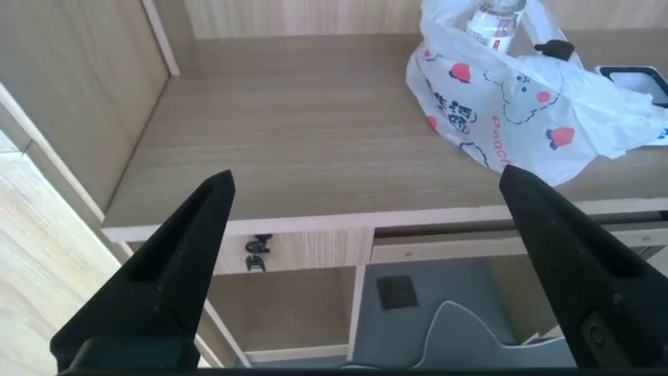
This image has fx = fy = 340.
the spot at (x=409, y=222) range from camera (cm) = 39.1
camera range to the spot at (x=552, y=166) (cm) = 35.8
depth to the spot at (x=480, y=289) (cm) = 98.0
